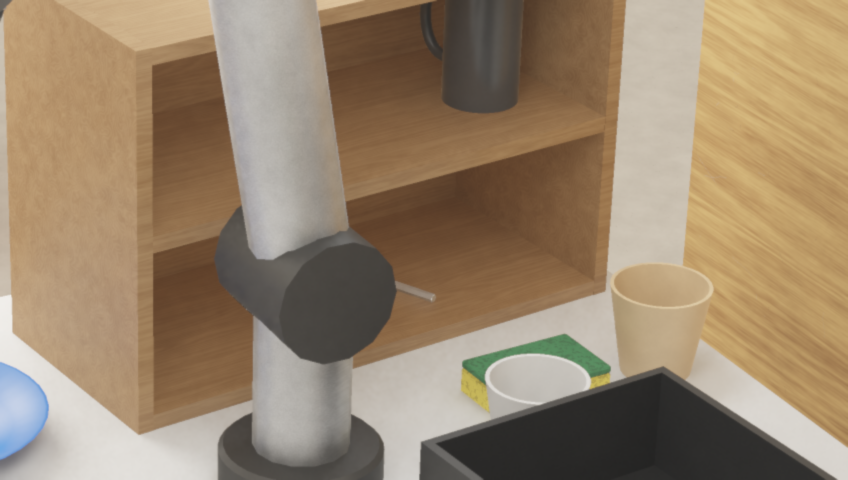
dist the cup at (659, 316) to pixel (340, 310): 34 centimeters.
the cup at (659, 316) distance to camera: 233 centimeters.
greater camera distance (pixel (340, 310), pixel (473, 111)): Pixel (473, 111).
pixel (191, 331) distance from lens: 240 centimeters.
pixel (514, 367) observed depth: 225 centimeters.
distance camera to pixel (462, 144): 238 centimeters.
